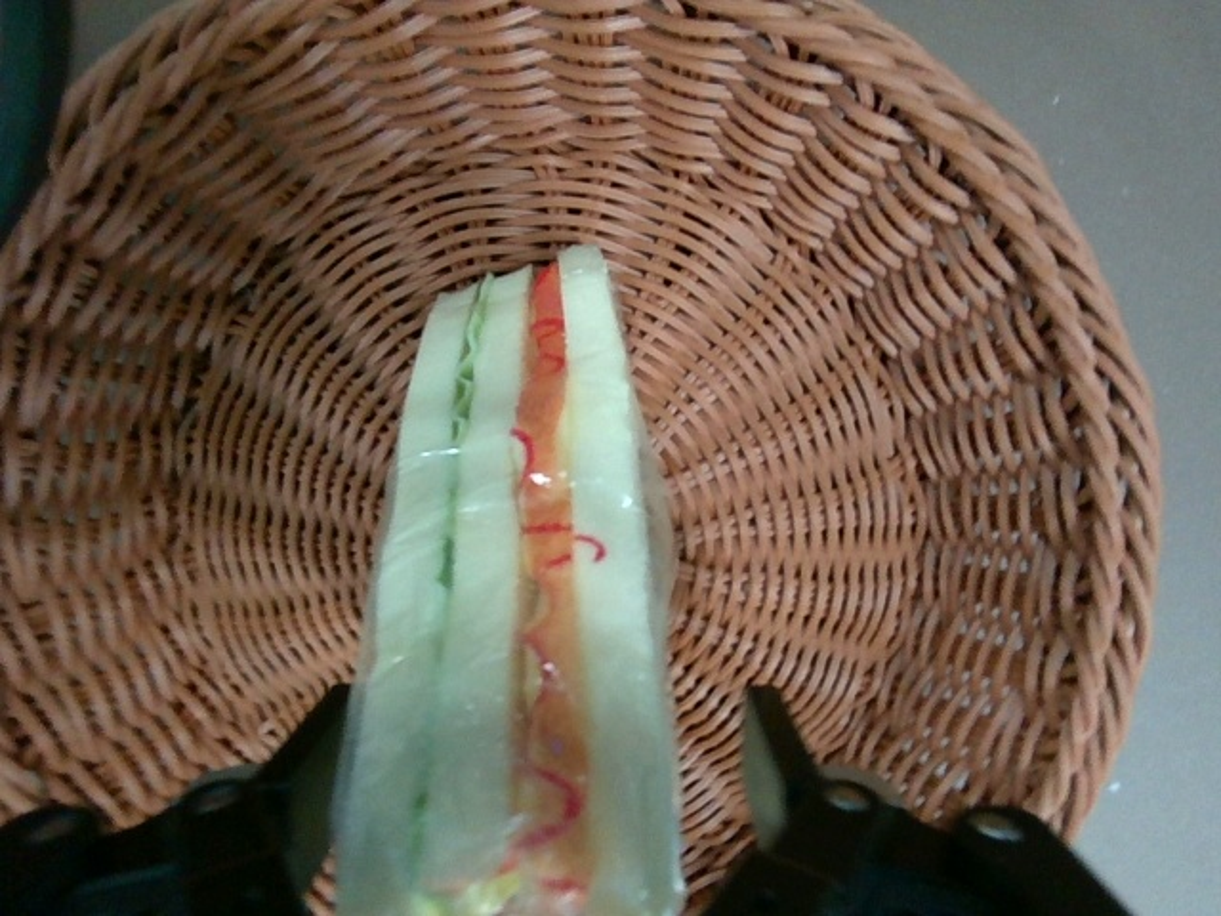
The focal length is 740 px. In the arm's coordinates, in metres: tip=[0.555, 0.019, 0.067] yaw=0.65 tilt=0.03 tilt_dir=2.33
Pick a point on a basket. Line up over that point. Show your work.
Basket: pixel (897, 395)
Going straight down, the gripper lands at: (560, 704)
Offset right in the image ≈ 0.091 m
Offset up in the image ≈ 0.065 m
Image right, in the arm's axes = (cos(yaw), sin(yaw)) = (cos(0.65), sin(0.65)) = (0.796, 0.605)
Image up, in the arm's axes = (-sin(yaw), cos(yaw)) = (-0.605, 0.796)
Move = offset right · image right + offset up · image up = 0.091 · (0.796, 0.605) + 0.065 · (-0.605, 0.796) = (0.033, 0.107) m
Goal = tip + move = (0.555, 0.019) + (0.033, 0.107) = (0.588, 0.126) m
Distance to move = √(0.033² + 0.107²) = 0.112 m
Already lined up (within 0.02 m)? 0.112 ≥ 0.02, so no
